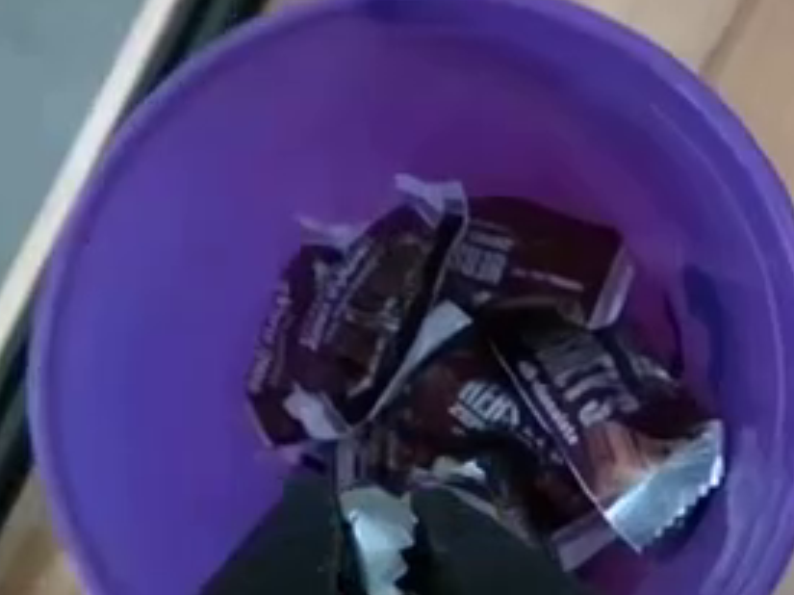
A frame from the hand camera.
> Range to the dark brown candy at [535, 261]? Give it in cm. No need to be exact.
23cm
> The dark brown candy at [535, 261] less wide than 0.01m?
No
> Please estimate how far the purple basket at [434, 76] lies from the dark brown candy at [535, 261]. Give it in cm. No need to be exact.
6cm
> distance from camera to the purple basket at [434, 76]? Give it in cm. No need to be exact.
20cm
